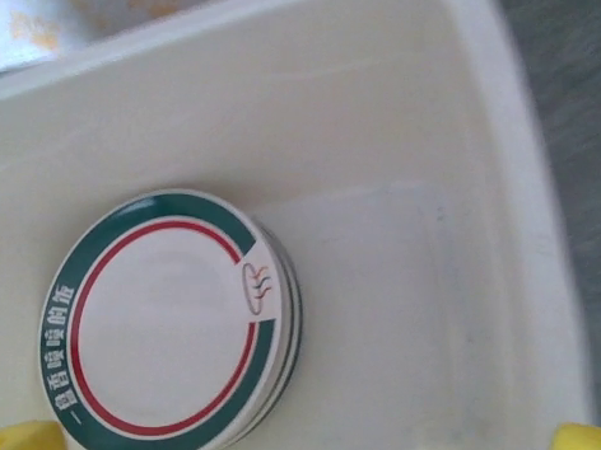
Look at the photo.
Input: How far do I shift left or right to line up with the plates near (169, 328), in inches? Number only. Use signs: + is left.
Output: 3.7
